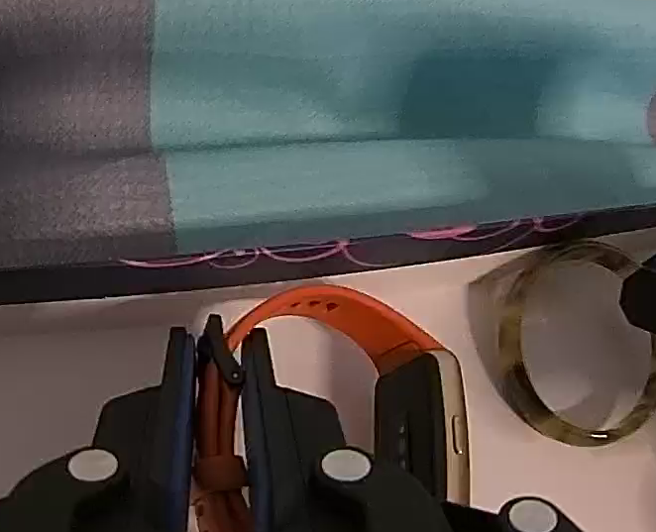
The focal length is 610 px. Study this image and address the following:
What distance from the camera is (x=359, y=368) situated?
157 millimetres

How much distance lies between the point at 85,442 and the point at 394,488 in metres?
0.08

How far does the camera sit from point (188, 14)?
17.0cm

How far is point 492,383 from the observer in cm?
16.9

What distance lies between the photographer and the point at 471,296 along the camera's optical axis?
17.8cm

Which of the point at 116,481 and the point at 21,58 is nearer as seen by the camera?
the point at 116,481

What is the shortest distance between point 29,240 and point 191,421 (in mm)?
77

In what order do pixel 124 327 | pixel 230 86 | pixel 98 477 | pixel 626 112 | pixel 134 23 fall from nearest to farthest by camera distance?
pixel 98 477 → pixel 124 327 → pixel 134 23 → pixel 230 86 → pixel 626 112

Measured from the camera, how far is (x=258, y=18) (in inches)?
7.07

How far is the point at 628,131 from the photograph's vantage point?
0.927 feet

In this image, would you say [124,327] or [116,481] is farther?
[124,327]

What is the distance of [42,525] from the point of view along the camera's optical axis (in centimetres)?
6.4

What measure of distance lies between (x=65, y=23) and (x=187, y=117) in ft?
0.18

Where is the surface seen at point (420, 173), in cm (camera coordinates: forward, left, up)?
(19.3, -3.0, 2.9)

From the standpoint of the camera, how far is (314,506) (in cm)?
7.9

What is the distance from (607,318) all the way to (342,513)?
14.8 cm

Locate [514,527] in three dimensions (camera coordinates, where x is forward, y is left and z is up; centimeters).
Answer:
(7.3, -2.6, -3.4)

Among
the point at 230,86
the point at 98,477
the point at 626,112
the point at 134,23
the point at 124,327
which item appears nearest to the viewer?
the point at 98,477

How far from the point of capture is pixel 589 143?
23.1 cm

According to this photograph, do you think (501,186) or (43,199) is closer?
(43,199)

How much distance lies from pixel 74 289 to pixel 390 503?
0.283 ft

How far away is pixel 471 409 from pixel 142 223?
103 millimetres

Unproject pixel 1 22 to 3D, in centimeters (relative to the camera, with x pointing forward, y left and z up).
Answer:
(15.0, 9.5, 7.1)
